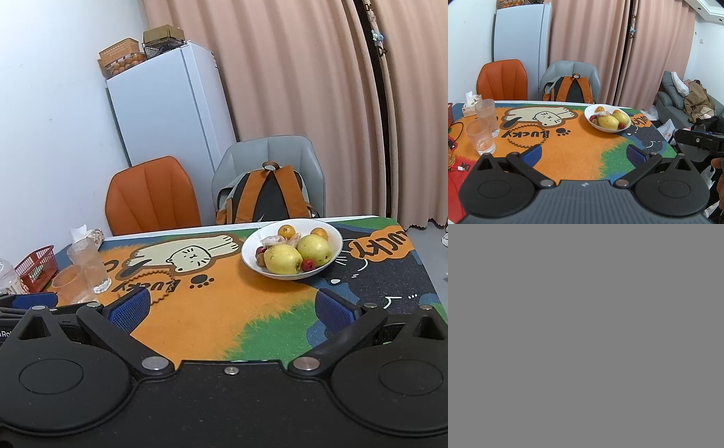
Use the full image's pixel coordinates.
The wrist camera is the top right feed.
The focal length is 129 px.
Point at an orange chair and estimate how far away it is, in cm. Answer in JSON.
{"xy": [502, 80], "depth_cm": 93.9}
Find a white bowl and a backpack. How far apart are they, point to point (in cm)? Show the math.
White bowl: pixel (611, 131), depth ≈ 46.0 cm
Backpack: pixel (568, 90), depth ≈ 88.6 cm
Difference in the image plane ≈ 31.3 cm
Depth difference = 88.6 − 46.0 = 42.6 cm
Straight-line distance = √(difference in the image plane² + depth difference²) = √(31.3² + 42.6²) = 52.9 cm
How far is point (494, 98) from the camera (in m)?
0.93
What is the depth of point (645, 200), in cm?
4.4
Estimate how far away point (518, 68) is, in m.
0.96
